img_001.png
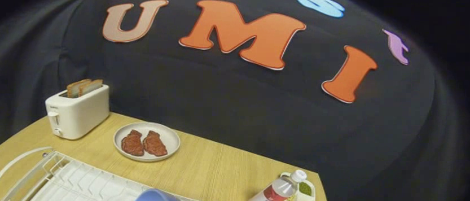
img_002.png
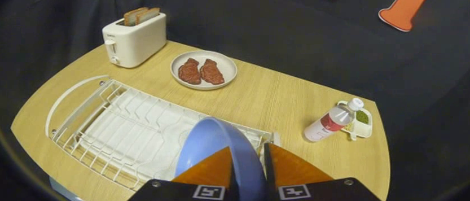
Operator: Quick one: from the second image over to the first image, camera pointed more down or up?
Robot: up
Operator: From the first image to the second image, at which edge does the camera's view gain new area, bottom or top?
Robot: bottom
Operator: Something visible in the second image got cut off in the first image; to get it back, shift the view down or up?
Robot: down
